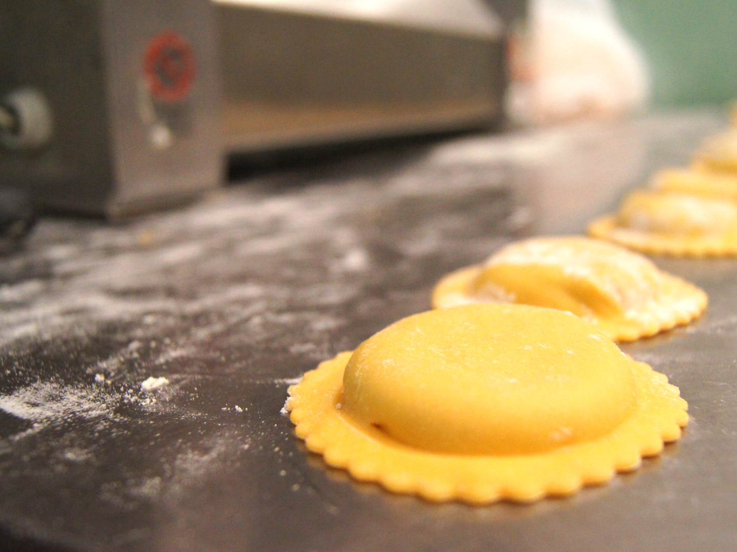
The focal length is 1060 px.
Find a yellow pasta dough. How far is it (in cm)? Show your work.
Pixel: (484, 407)
Edges: (287, 407), (685, 404)
Size in pixels = sqrt((685 - 287)**2 + (407 - 404)**2) = 398 px
Actual size ~ 8.9 cm
Depth = focal length * actual size / size in pixels = 1060 * 8.9 / 398 = 23.7 cm
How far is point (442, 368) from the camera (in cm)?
24.3
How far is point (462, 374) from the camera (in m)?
0.240
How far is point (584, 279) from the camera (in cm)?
31.1
